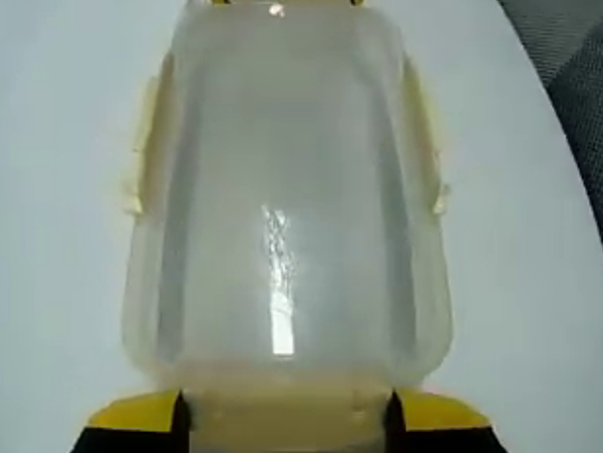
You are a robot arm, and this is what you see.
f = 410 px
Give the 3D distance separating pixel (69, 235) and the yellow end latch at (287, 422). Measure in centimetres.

13.5

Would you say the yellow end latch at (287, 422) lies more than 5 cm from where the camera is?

Yes

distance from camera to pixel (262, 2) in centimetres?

18.0

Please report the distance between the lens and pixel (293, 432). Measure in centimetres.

11.0

